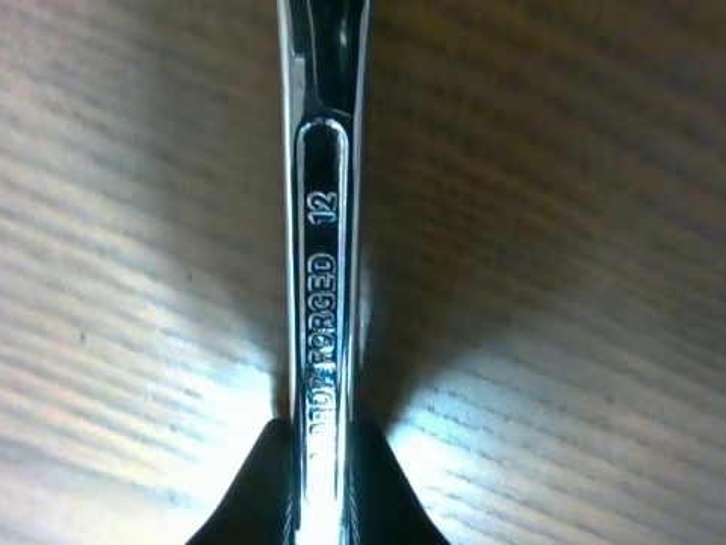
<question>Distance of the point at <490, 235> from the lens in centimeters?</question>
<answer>7 cm.</answer>
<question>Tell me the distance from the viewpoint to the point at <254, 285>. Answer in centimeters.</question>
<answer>8 cm.</answer>
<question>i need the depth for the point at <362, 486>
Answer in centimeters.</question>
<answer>7 cm.</answer>
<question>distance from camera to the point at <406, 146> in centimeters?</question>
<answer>7 cm.</answer>
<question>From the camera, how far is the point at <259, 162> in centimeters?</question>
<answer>7 cm.</answer>
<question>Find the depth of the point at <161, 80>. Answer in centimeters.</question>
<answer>6 cm.</answer>
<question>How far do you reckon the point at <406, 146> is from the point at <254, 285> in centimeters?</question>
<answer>3 cm.</answer>
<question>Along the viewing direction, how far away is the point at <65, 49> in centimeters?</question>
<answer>6 cm.</answer>
